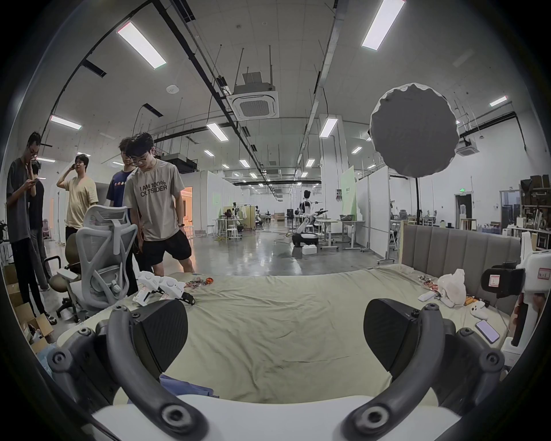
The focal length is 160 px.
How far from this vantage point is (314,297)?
82.0 centimetres

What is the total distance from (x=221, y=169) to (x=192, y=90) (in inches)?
165.05

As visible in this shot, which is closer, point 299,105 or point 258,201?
point 299,105

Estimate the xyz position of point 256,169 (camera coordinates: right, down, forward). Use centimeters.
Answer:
(-94.8, -257.4, 788.8)

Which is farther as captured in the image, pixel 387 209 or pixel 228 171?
pixel 228 171

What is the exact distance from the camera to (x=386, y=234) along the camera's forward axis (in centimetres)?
255.7

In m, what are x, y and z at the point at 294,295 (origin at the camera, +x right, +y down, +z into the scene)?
(0.104, 0.424, 0.856)

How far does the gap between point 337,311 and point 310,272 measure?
1.91 metres

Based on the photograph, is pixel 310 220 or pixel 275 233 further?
pixel 275 233

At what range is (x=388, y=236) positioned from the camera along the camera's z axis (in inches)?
98.28

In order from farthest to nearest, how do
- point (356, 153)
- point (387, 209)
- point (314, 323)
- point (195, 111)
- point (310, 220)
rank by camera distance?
point (356, 153)
point (195, 111)
point (310, 220)
point (387, 209)
point (314, 323)

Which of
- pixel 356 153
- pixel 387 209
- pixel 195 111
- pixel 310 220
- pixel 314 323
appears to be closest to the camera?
pixel 314 323

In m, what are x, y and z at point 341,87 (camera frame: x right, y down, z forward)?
(2.197, -4.436, 3.950)

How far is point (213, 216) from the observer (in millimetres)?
6953

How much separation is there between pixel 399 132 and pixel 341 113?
20.106ft

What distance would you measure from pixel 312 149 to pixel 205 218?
18.864ft

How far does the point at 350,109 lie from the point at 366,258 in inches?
224.60

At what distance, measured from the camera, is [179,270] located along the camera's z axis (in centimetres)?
249.0

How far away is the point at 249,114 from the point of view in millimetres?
3240

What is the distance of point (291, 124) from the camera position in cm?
640.7

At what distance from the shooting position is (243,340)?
1.620ft

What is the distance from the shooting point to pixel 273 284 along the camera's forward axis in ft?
3.32

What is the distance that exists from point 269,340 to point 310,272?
7.071 ft
